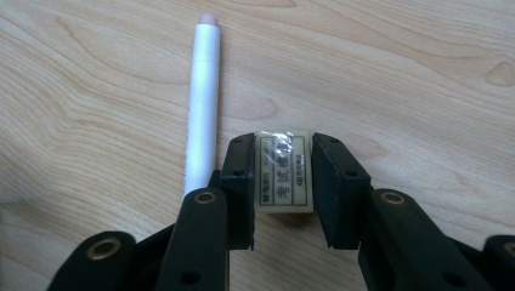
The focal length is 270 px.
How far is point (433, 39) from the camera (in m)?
0.131
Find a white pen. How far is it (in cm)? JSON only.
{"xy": [201, 100], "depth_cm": 11.5}
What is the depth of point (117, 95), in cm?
13.2
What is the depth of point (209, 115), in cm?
11.4
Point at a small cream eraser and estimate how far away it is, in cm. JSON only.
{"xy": [282, 170], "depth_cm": 9.2}
